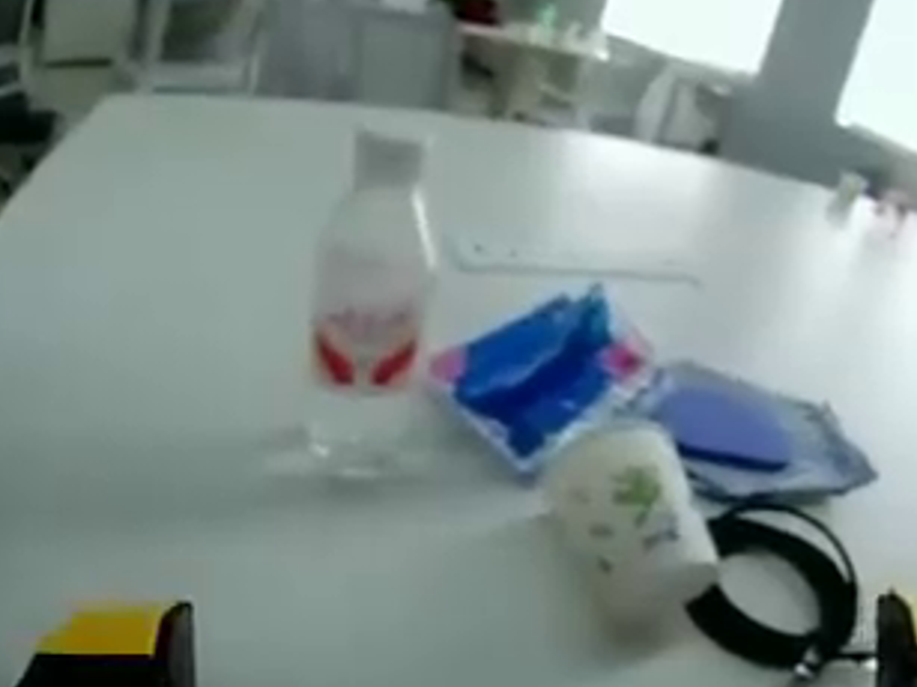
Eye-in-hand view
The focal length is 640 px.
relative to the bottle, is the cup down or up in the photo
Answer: Down
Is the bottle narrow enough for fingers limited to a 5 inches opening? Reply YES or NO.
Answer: YES
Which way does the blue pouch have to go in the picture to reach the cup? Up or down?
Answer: Down
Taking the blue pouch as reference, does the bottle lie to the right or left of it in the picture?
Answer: Left
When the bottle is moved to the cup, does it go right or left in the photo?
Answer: Right
